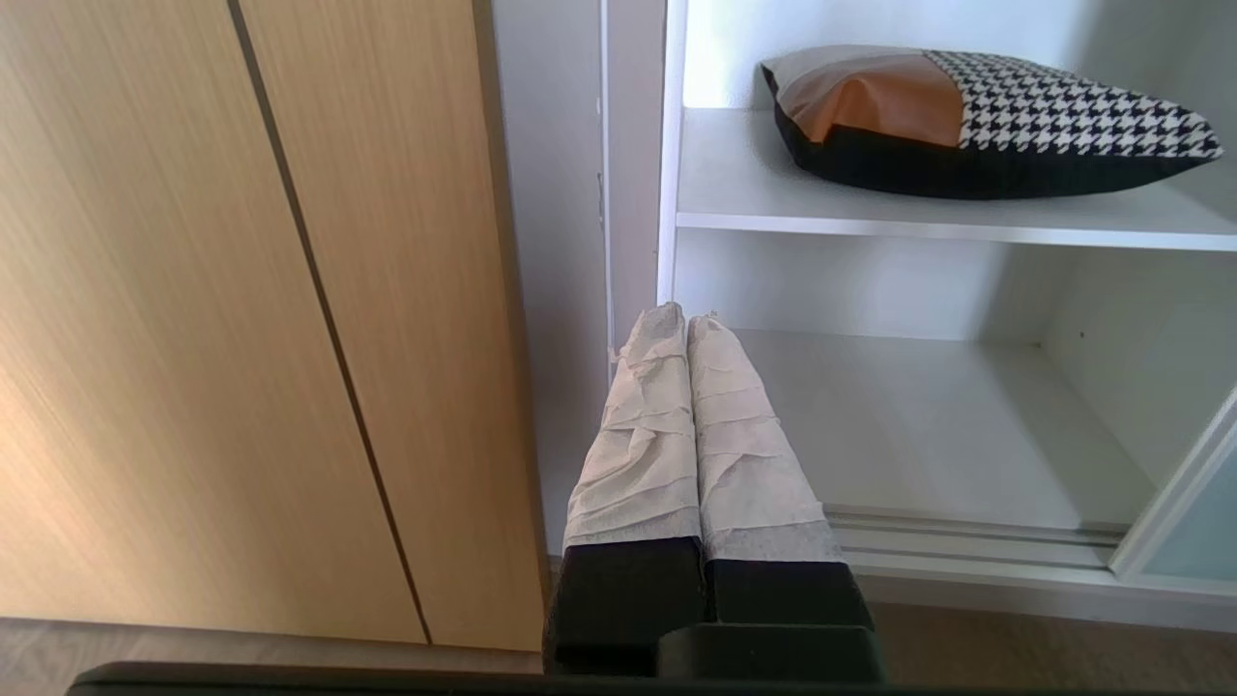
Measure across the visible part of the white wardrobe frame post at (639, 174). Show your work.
Real span ≈ 4.5 cm
Endpoints: (609, 174), (660, 174)
Span in the image = 660 − 609 = 51 px
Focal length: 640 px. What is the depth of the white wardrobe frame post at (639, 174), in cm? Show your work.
Distance from the camera = focal length × real span / span in the image = 640 × 4.5 / 51 = 56.5 cm
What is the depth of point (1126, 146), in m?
0.637
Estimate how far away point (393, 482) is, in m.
0.572
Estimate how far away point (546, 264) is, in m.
0.584
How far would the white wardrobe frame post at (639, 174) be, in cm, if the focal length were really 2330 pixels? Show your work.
Distance from the camera = focal length × real span / span in the image = 2330 × 4.5 / 51 = 205.6 cm
